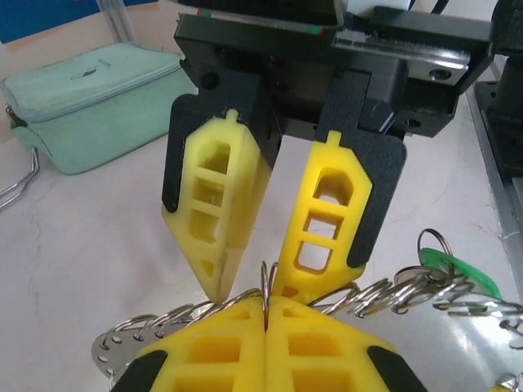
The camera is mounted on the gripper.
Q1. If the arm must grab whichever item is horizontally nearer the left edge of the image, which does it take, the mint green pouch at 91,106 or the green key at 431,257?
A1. The mint green pouch

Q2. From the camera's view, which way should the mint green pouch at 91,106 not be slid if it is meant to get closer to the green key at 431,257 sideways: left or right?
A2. Left

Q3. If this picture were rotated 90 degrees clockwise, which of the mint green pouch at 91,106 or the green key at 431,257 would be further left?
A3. The green key

